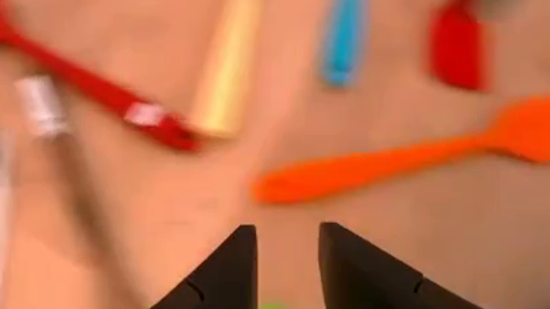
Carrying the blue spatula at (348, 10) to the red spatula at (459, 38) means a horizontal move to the right in the frame.
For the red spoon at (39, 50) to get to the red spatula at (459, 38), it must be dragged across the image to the right.
